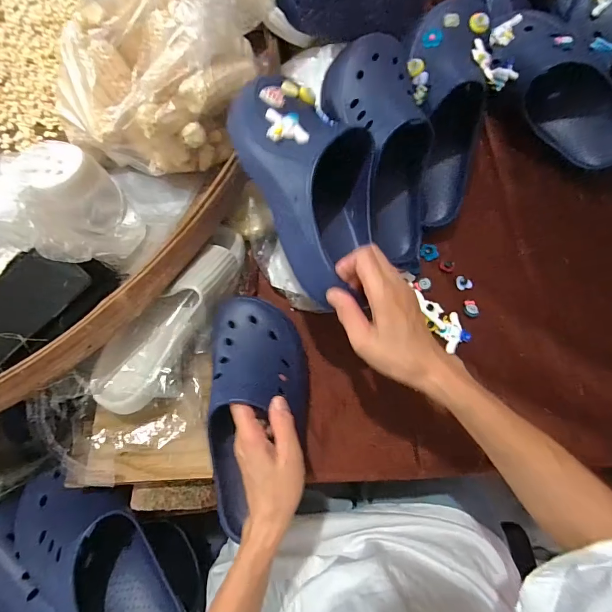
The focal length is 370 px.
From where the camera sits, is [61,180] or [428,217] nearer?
[61,180]

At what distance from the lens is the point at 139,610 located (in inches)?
16.34

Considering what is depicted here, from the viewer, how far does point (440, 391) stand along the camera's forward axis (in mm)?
303

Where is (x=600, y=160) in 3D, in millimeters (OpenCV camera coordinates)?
(439, -217, 546)

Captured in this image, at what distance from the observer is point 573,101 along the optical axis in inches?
22.51

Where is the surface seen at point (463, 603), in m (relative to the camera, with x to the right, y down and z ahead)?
(0.180, 0.340, 0.420)

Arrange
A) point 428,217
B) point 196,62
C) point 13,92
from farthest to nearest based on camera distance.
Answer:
point 13,92, point 428,217, point 196,62

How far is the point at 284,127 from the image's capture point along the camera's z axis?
0.37m

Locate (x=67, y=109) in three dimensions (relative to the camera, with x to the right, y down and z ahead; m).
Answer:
(-0.314, -0.259, 0.483)

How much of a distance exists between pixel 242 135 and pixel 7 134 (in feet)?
1.49

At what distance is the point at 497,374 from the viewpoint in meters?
0.48

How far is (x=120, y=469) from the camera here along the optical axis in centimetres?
42.4

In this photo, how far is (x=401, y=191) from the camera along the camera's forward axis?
1.608ft

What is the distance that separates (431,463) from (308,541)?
19.0 cm

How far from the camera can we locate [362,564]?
417mm

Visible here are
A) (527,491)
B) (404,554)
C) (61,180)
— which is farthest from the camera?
(404,554)

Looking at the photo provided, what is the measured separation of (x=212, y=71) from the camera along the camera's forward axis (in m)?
0.43

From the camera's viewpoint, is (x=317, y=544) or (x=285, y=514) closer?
(x=285, y=514)

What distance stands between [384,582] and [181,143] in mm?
567

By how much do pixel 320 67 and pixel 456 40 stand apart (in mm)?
183

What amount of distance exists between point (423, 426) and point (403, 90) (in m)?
0.42

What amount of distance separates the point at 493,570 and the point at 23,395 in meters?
0.60
